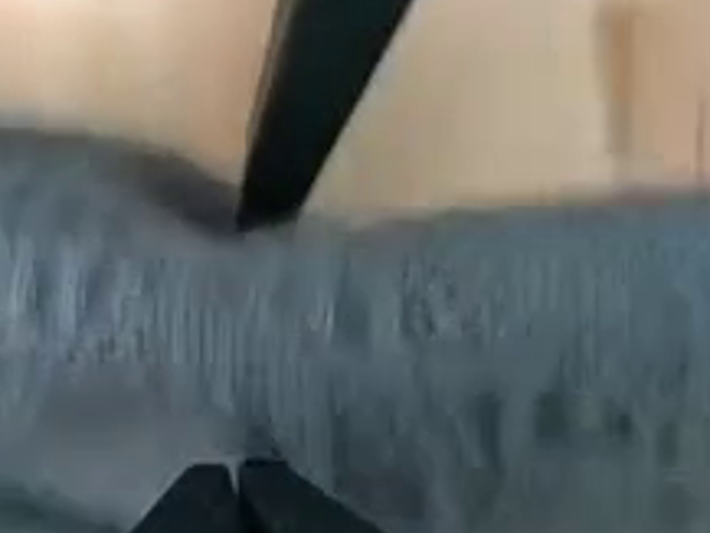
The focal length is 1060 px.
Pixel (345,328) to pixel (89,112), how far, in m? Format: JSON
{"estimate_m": 0.092}
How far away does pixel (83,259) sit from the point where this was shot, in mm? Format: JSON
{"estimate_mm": 96}
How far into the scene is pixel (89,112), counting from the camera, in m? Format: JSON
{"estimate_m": 0.174}
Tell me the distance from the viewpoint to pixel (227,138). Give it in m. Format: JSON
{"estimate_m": 0.170}
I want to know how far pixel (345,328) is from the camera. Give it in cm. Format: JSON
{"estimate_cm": 9.8}
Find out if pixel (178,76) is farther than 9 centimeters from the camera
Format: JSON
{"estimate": true}
